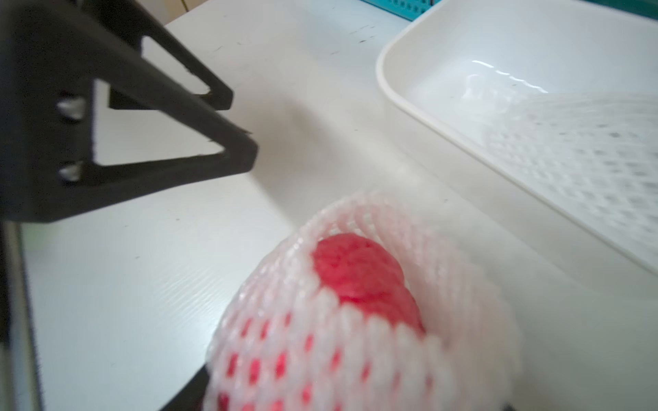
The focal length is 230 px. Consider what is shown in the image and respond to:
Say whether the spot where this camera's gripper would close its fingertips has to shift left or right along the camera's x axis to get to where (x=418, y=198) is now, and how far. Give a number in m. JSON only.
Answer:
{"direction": "right", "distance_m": 0.071}

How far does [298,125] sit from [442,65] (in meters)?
0.167

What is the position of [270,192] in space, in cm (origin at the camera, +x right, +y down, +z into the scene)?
(-6.1, -0.8, 22.1)

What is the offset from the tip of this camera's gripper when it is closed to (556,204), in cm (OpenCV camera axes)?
(11.4, -4.9, 2.3)

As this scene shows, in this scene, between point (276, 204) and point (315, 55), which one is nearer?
point (276, 204)

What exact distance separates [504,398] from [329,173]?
189mm

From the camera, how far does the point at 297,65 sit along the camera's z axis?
0.299 meters

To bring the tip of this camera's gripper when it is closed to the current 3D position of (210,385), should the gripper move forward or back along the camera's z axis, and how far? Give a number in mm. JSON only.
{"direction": "back", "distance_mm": 32}

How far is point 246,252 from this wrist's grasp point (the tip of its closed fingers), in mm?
128

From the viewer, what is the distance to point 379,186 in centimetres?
20.7

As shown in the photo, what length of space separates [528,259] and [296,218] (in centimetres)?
18.0

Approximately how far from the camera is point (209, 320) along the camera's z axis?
17.9cm

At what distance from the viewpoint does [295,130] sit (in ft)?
0.820

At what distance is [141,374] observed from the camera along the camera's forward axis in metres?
0.169

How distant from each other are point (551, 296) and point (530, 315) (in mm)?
20

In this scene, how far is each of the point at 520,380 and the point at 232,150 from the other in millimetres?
205

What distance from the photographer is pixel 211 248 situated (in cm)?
20.5

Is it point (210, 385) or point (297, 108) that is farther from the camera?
point (297, 108)

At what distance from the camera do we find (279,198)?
0.217m

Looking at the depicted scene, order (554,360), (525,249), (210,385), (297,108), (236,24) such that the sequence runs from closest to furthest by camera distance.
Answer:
1. (210,385)
2. (554,360)
3. (525,249)
4. (297,108)
5. (236,24)

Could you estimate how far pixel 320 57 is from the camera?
300 mm

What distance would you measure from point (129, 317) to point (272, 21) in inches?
15.44

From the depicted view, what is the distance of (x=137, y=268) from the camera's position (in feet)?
0.679

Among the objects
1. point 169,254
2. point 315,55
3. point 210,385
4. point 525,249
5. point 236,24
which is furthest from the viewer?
point 236,24

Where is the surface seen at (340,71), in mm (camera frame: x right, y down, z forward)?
(7, -149, 282)

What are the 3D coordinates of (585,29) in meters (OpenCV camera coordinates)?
(0.191, -0.122, 0.174)
